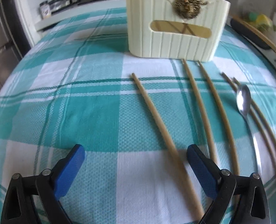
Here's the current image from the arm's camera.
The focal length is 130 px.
<question>If I'm looking through this camera, how far away is the cream holder at x=176, y=27? No need to be exact.</question>
<answer>about 14 cm</answer>
<question>Straight-line distance, the cream holder at x=176, y=27 to point x=205, y=185? No need to be exact.</question>
<answer>about 19 cm</answer>
<question>So how far is point x=212, y=58 from point x=97, y=148? No need to be exact.</question>
<answer>about 25 cm</answer>
<question>Depth of point x=212, y=58 from the viewer? No need to be exact.</question>
<answer>about 20 cm</answer>
<question>Which has the larger distance to the camera, point x=155, y=85 or point x=211, y=145?</question>
<answer>point x=155, y=85</answer>
<question>Tell me how far into the scene point x=41, y=118 sits, measured from the camera. No need to be exact.</question>
<answer>about 13 cm</answer>
